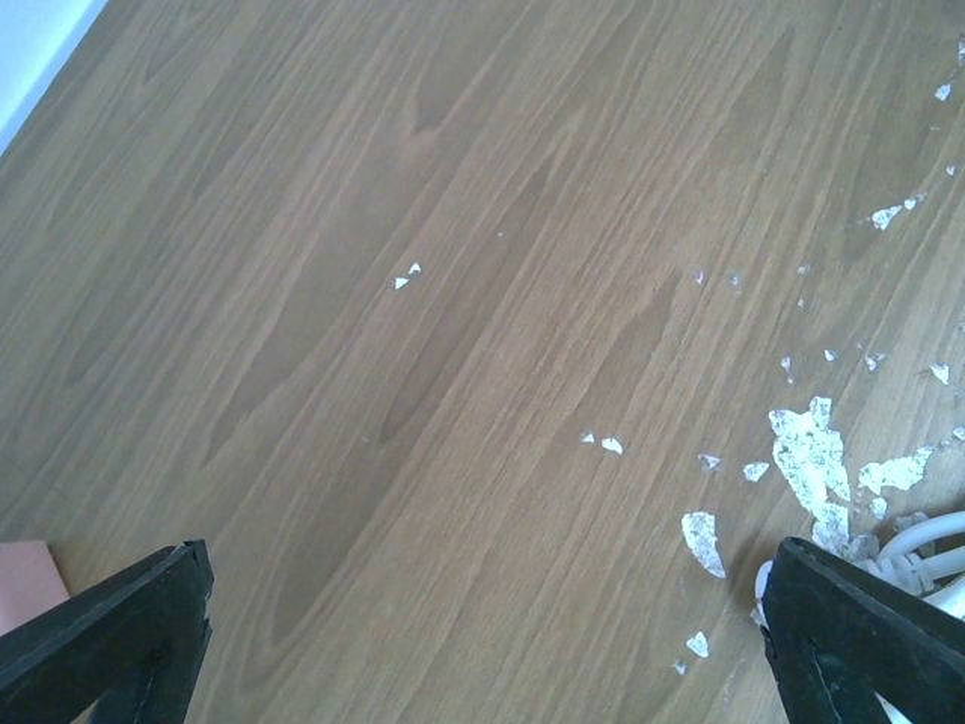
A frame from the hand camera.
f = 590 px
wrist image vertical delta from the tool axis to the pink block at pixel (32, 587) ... Down: 4.9 inches
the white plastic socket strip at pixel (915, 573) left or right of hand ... Right
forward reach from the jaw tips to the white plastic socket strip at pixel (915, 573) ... 3.8 inches
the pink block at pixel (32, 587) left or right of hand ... Left
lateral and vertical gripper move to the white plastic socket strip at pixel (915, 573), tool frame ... Right: 6.5 inches, then down: 3.7 inches
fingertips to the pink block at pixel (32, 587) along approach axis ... 4.7 inches
